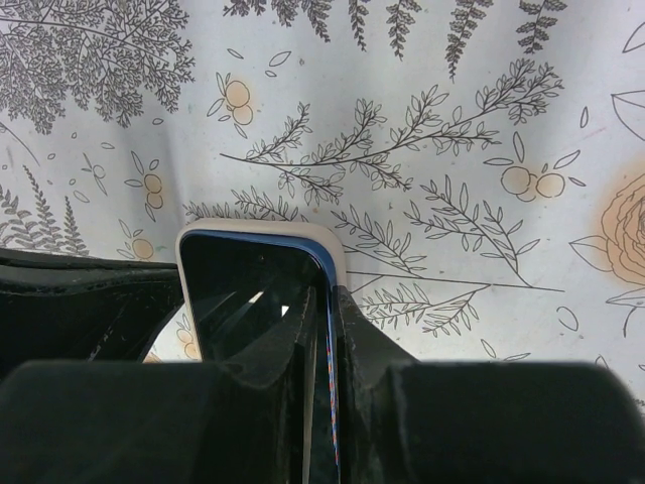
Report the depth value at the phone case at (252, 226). roughly 16.3 cm
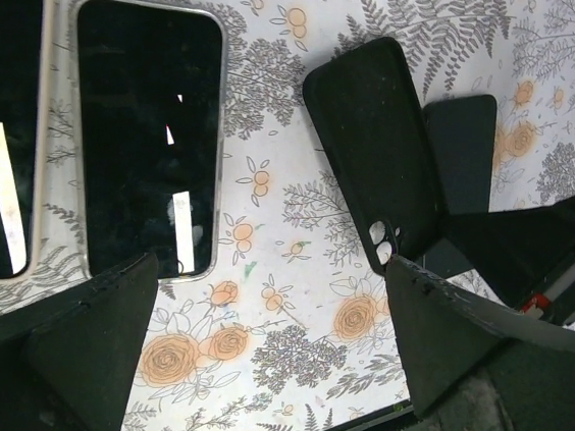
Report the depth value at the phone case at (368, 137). roughly 25.8 cm
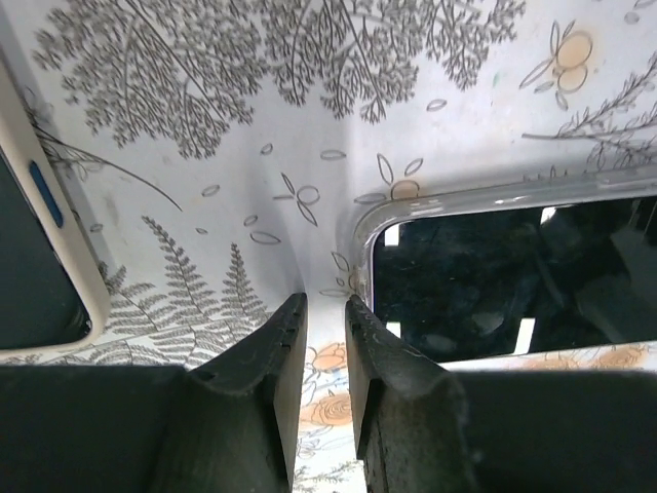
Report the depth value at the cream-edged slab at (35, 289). roughly 11.5 cm
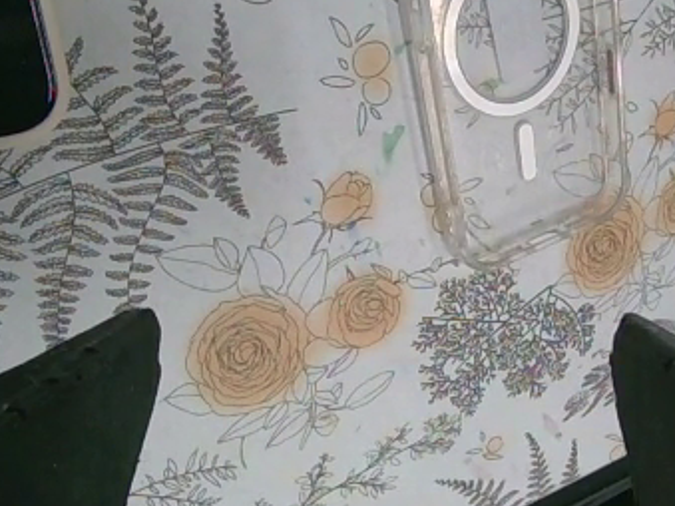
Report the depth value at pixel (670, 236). roughly 31.4 cm
